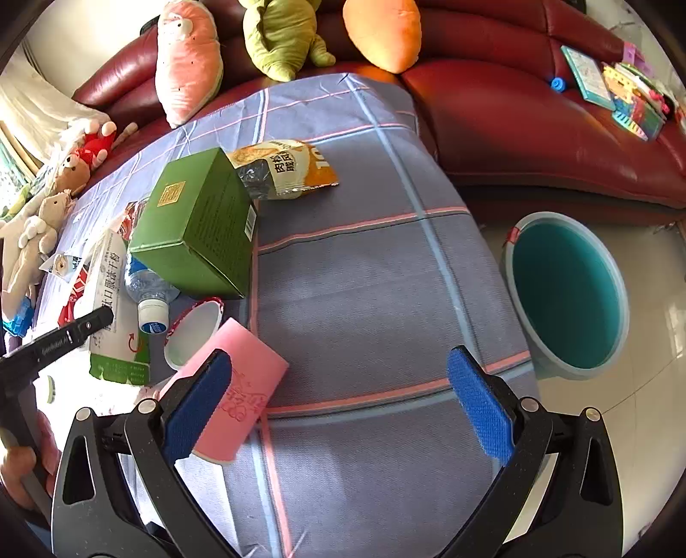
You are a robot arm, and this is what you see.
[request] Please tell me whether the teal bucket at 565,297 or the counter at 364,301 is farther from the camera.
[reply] the teal bucket
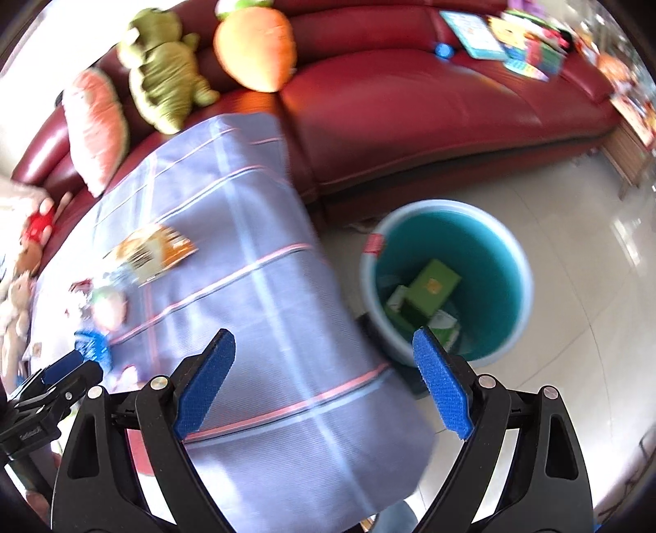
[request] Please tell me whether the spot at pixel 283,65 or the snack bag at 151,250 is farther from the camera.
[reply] the spot at pixel 283,65
